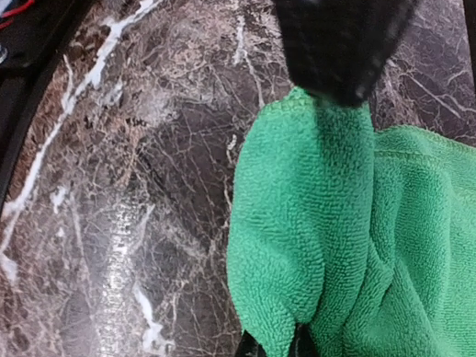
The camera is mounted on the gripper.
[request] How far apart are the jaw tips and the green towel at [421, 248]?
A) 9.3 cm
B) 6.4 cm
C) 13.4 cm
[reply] B
